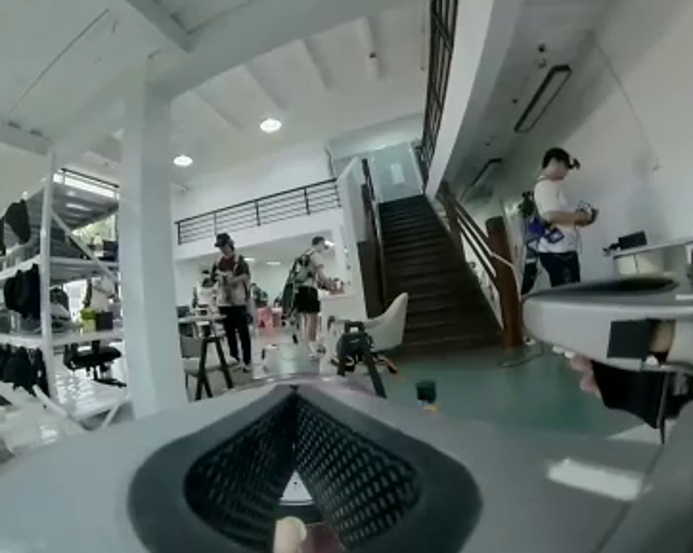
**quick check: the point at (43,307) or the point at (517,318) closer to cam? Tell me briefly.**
The point at (43,307), by the look of it.

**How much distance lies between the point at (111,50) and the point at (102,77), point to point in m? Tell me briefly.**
It comes to 0.29 meters.

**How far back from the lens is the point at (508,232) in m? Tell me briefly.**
I'd estimate 2.77 meters.

